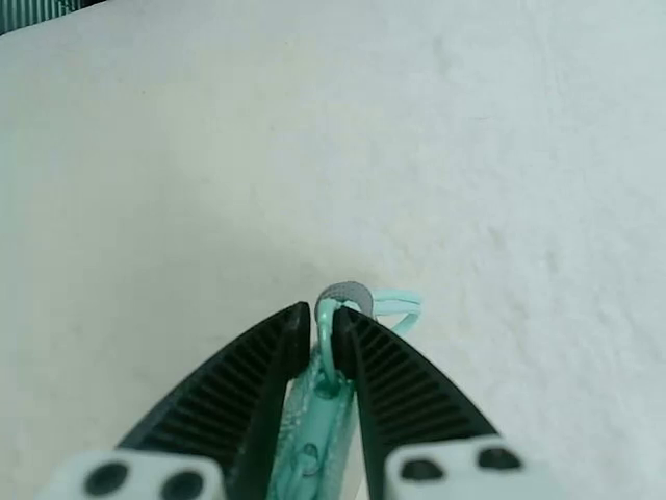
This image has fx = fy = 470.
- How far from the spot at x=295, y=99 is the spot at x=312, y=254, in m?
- It's about 0.100 metres.
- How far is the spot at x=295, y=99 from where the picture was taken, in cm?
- 30.1 centimetres, roughly.
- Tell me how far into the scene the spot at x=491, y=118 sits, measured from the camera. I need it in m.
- It's about 0.279 metres away.
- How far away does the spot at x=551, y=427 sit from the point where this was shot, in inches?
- Depth: 10.5 inches.
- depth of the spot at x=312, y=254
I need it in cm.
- It's about 29.4 centimetres away.
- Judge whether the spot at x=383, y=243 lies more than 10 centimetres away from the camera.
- Yes.
